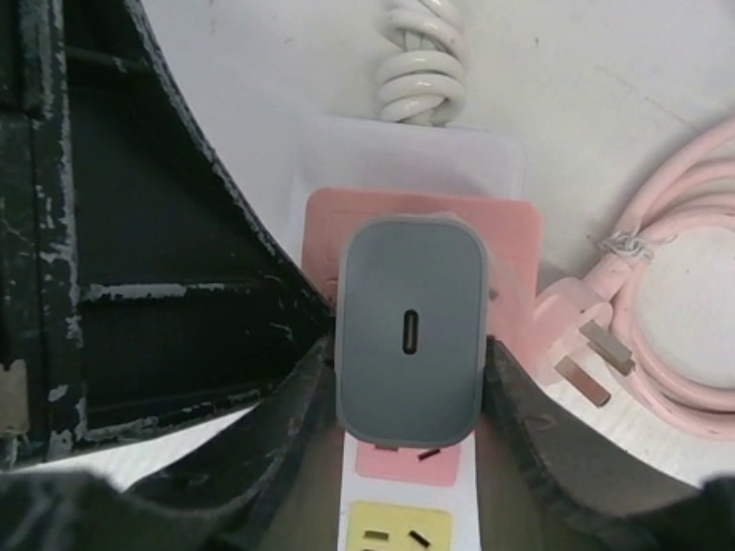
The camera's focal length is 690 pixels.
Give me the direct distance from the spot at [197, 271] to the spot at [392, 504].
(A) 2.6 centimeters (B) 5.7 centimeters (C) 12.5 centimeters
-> (C) 12.5 centimeters
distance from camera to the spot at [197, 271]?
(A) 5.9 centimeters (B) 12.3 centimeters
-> (B) 12.3 centimeters
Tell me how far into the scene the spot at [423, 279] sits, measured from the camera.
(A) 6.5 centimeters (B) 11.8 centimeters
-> (B) 11.8 centimeters
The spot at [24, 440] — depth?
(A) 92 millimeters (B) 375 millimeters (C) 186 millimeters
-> (A) 92 millimeters
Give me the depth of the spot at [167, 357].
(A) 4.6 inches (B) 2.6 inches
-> (A) 4.6 inches
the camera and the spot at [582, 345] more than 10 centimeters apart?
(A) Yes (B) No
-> (A) Yes
